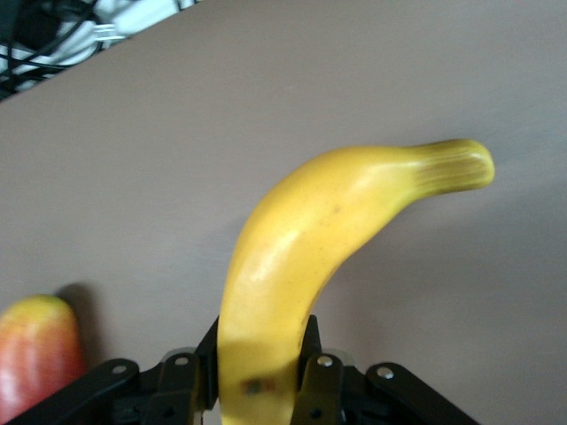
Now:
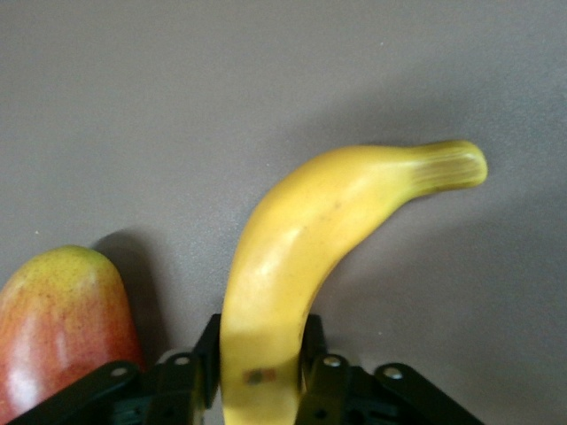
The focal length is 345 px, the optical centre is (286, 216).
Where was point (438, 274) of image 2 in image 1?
hidden
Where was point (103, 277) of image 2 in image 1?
[55, 314]
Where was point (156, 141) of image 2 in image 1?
[96, 229]
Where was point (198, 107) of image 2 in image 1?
[122, 211]
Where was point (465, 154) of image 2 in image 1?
moved
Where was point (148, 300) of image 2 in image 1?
[86, 327]
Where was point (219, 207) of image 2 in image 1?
[131, 272]
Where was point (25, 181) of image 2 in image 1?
[10, 248]
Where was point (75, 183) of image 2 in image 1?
[44, 251]
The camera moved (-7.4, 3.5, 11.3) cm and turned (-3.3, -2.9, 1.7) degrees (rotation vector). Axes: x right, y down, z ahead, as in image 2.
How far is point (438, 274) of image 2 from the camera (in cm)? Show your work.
Match in image 1: hidden, so can't triangulate
Depth by eye ~ 14.2 cm
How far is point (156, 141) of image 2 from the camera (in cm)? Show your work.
Match in image 1: (96, 229)
Lens distortion: small
Corrected for the turn = (96, 229) rotated by (3.3, 2.9, -1.7) degrees = (118, 214)
Parallax in y = 214 - 141 = 73 px
Pixels from centre = 214 - 216 = -2 px
Depth = (focal length * move down - pixels from centre * move ahead) / parallax = (345 * 3.5 - (-2) * 11.3) / 73 = (1207.5 - (-22.6)) / 73 = 1230.1 / 73 = 16.9 cm
